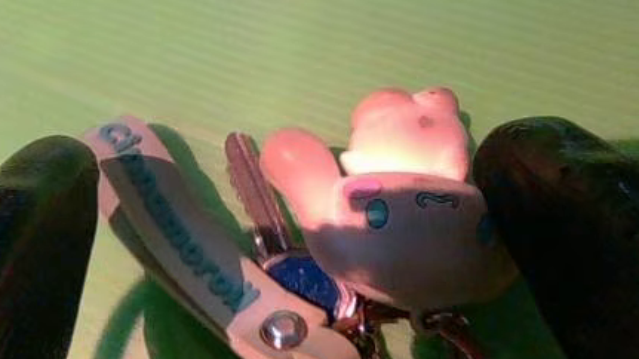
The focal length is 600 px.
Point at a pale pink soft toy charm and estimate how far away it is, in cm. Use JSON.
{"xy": [396, 227], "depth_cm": 9.5}
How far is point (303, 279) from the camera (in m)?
0.102
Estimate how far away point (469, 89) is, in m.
0.121
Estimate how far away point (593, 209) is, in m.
0.073
